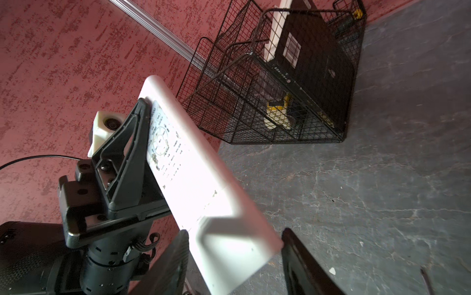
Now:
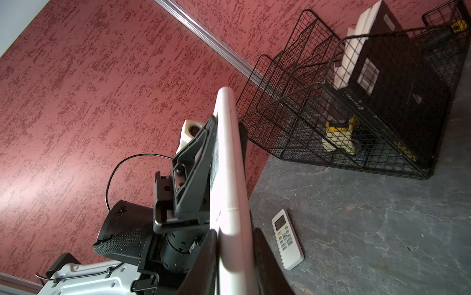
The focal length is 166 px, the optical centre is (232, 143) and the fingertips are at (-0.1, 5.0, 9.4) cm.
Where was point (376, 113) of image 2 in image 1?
[301, 85]
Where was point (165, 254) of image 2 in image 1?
[87, 276]
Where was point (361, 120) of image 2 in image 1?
[290, 93]
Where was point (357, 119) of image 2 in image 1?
[289, 94]
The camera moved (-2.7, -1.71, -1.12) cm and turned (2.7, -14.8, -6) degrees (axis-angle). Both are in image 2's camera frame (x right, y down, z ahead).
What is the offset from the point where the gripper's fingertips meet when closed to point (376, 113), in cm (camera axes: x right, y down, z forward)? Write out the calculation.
Match in image 1: (301, 85)
Lens distortion: small, but non-square pixels can throw off triangulation
Estimated depth: about 22.6 cm
Right of the camera: about 19.7 cm
Down from the camera: about -3.8 cm
From the fingertips = (right, down, depth) - fingertips = (19.7, -3.8, 22.6) - (-0.1, 5.0, 9.4) = (19.8, -8.8, 13.2) cm
Between the fingers? no
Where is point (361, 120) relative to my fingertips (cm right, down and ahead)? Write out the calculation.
Match in image 1: (290, 93)
Lens distortion: small, but non-square pixels can throw off triangulation
Estimated depth: about 22.0 cm
Right of the camera = (x - centre x) * depth / focal length = (361 - 232) * 22.0 / 166 = 17.1 cm
Down from the camera = (y - centre y) * depth / focal length = (120 - 143) * 22.0 / 166 = -3.0 cm
From the fingertips = (right, down, depth) - fingertips = (17.1, -3.0, 22.0) - (-0.1, 5.0, 9.4) = (17.2, -8.0, 12.6) cm
Between the fingers? no
